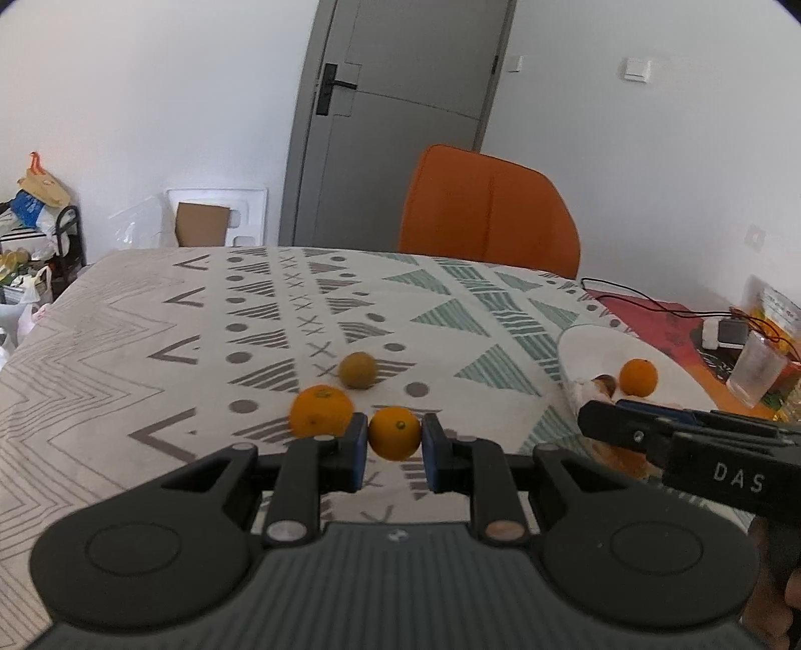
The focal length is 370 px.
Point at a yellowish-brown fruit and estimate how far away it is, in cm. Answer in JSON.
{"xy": [357, 369], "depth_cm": 25.6}
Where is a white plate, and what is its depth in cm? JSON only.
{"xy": [590, 350], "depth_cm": 33.8}
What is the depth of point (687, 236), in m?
0.732
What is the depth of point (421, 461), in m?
0.220
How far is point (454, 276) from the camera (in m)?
0.473
